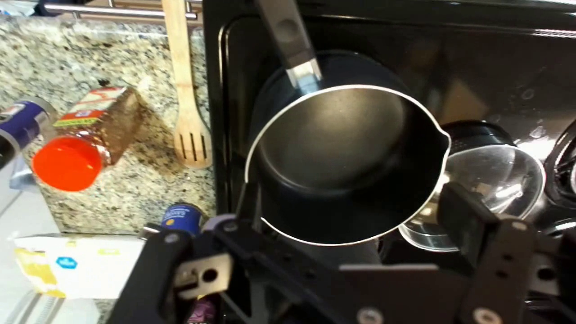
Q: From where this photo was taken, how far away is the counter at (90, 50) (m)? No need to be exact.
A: 0.40
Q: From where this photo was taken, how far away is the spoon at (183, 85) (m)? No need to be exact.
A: 0.42
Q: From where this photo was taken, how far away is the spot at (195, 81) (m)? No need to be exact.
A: 0.43
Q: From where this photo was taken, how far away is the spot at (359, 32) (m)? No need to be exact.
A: 0.35
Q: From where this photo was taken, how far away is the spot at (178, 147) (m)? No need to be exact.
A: 0.48
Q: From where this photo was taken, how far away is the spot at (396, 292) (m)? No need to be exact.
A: 0.09
